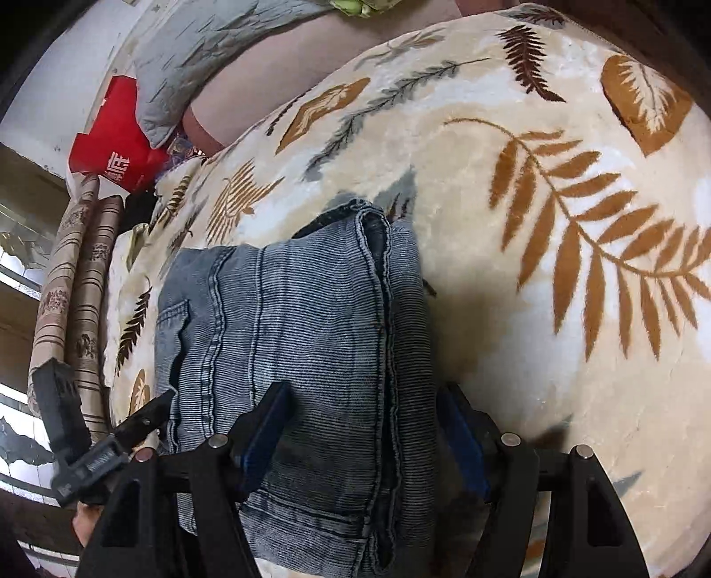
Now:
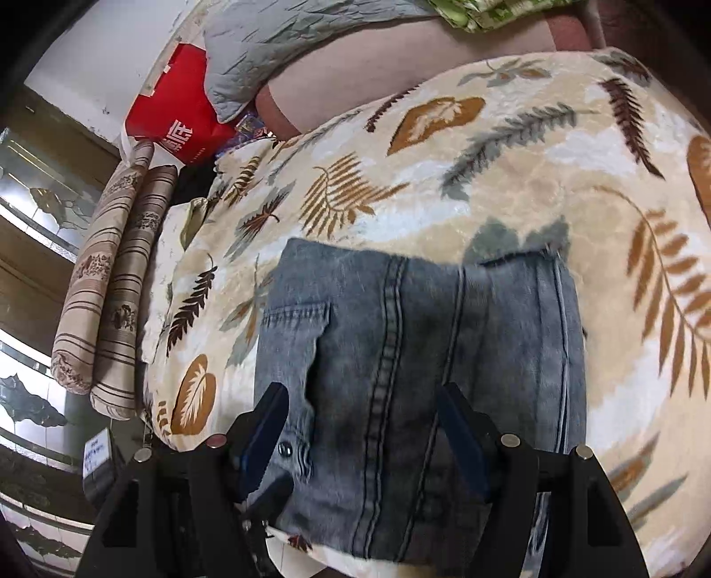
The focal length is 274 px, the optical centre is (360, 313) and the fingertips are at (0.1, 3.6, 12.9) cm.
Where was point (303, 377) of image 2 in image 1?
[170, 369]
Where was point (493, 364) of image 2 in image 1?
[296, 339]
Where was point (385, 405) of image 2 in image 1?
[209, 387]
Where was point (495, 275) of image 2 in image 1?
[296, 244]
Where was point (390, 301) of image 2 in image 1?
[212, 288]
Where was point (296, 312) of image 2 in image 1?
[169, 313]
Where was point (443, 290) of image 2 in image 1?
[246, 268]
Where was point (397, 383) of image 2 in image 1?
[220, 365]
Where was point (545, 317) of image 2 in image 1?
[352, 279]
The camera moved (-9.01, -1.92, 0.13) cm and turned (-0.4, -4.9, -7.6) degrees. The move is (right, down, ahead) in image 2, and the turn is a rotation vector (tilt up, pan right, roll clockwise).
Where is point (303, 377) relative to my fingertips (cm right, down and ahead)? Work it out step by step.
Same point in image 1: (170, 369)
Lens distortion: too large to triangulate
Depth: about 16.9 cm
Right of the camera: about -3.6 cm
Down from the camera: about 4.1 cm
Offset = (right, down, depth) - fingertips = (-3.6, 4.1, 16.9) - (0.1, 3.6, 12.9) = (-3.7, 0.5, 4.0) cm
Would the fingertips close on that exact spot? no
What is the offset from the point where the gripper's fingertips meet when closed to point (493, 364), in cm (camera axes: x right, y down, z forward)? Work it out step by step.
Same point in image 1: (296, 339)
Lens distortion: too large to triangulate
Depth: about 12.7 cm
Right of the camera: about 6.8 cm
Down from the camera: about 2.6 cm
Offset = (right, down, depth) - fingertips = (6.8, 2.6, 12.7) - (0.1, 3.6, 12.9) = (6.7, -1.0, -0.2) cm
Would the fingertips close on that exact spot? no
